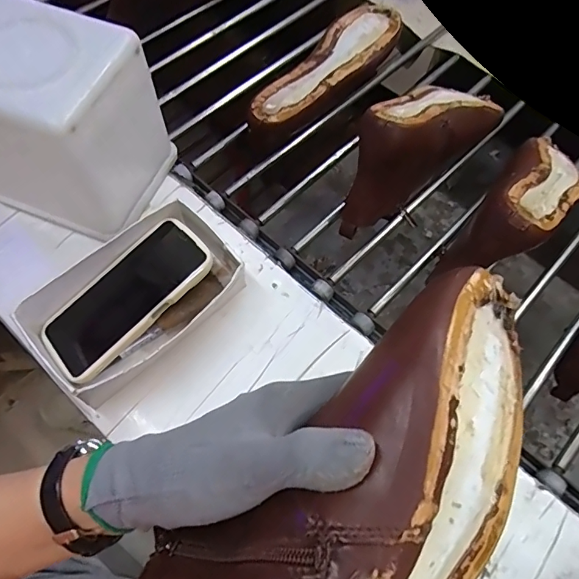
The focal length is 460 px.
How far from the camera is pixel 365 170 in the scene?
1.695ft

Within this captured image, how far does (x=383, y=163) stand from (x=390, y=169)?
1.4 cm

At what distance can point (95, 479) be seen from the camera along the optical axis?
8.38 inches

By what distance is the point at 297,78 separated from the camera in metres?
0.588

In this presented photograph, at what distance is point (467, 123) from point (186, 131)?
14.28 inches

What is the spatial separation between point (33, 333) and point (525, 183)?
19.88 inches

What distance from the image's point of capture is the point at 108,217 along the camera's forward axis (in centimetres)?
48.0

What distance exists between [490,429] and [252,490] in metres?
0.111

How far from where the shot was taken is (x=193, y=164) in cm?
59.9

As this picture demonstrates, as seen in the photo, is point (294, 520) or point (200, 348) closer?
point (294, 520)

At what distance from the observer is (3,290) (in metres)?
0.471

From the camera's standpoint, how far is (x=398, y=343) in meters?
0.215

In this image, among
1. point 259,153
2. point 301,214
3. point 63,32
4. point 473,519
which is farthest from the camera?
point 301,214

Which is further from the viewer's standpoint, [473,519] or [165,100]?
[165,100]

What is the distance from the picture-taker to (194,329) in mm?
451

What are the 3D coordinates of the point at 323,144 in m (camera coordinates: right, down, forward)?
(0.051, -0.218, 0.695)

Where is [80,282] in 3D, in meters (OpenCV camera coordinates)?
(-0.199, -0.007, 0.437)

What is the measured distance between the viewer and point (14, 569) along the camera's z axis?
0.781ft

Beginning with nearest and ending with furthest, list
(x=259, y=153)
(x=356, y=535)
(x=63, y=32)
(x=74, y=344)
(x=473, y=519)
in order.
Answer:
1. (x=356, y=535)
2. (x=473, y=519)
3. (x=63, y=32)
4. (x=74, y=344)
5. (x=259, y=153)

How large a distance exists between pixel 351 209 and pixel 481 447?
0.377 meters

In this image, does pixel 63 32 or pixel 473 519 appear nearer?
pixel 473 519

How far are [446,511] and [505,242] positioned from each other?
1.065 ft

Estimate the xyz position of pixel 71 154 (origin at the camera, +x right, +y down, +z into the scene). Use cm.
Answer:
(-18.6, -11.5, 39.1)
